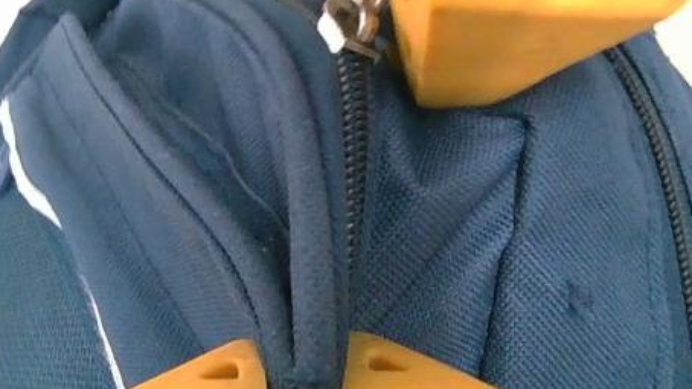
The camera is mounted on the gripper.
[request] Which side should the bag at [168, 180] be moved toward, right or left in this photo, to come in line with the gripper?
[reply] right
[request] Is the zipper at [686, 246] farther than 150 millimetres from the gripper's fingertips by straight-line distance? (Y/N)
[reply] N
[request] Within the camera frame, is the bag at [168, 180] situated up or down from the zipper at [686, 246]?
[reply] up
